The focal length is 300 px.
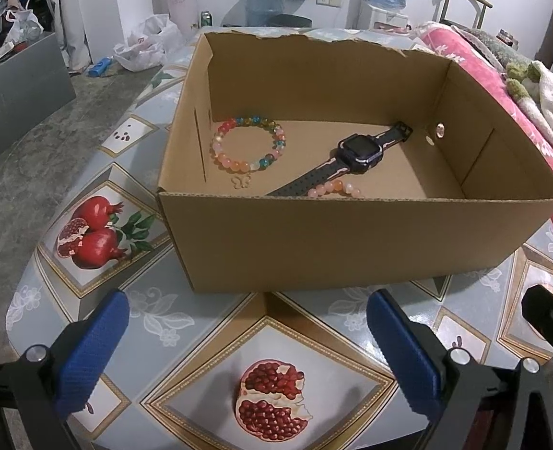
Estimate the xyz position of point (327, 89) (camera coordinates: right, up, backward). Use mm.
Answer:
(58, 144, -291)

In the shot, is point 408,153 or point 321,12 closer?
point 408,153

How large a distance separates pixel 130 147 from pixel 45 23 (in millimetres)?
1549

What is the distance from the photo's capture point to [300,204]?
125 millimetres

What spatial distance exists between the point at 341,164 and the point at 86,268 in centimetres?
24.7

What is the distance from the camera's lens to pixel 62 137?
92.5 cm

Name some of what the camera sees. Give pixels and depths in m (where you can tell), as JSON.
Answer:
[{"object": "pink bracelet", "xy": [336, 188]}, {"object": "cardboard box", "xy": [359, 245], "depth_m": 0.158}]

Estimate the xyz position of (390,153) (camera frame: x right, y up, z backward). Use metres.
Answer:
(0.128, 0.077, -0.304)

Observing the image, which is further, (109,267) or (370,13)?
(370,13)

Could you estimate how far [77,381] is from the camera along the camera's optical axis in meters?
0.059

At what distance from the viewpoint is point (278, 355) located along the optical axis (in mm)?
181

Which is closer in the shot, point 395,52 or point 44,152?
point 395,52

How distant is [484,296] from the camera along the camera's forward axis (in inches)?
8.38

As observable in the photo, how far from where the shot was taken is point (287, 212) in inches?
5.09

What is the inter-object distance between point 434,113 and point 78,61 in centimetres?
175.2

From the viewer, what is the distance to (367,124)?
1.083ft

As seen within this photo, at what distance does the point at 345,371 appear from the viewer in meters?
0.177

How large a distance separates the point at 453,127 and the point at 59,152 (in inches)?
46.98
